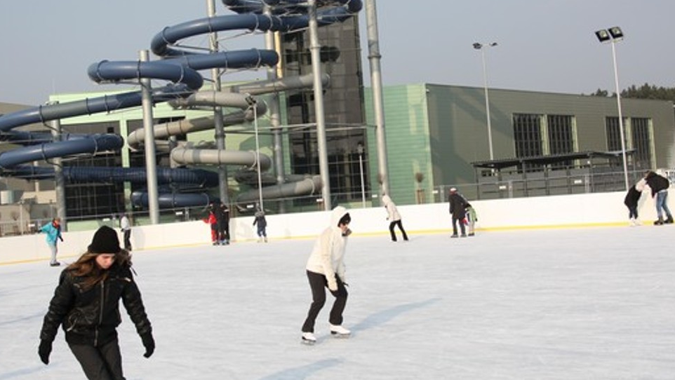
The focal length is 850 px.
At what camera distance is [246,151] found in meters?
46.3

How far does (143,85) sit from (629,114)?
47845mm

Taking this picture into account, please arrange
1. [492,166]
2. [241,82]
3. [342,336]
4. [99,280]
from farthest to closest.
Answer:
[241,82] → [492,166] → [342,336] → [99,280]

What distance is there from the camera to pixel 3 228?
31.8 meters

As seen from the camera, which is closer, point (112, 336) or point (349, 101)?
point (112, 336)

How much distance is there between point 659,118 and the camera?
7729cm

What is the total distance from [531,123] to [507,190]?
33417 mm

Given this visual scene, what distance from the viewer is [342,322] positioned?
9.47 metres

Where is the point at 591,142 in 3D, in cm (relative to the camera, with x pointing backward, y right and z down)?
(-6844, 2040, -380)

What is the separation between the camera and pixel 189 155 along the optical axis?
42659 millimetres

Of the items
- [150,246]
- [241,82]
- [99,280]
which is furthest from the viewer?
[241,82]

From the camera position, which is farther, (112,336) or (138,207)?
(138,207)

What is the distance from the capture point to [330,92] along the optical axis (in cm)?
5031

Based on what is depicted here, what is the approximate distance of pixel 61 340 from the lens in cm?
954

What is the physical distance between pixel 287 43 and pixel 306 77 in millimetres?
5721

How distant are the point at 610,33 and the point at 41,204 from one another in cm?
4274

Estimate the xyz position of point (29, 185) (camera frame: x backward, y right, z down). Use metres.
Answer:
(-68.68, -25.10, -0.37)

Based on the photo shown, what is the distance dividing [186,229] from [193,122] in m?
12.6

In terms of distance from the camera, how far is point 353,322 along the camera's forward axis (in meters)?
9.54

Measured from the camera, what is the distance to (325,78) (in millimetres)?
45250

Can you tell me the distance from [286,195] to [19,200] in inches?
755

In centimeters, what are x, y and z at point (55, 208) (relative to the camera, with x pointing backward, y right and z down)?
(-5853, -1959, 129)

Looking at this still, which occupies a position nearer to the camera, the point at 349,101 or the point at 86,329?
the point at 86,329
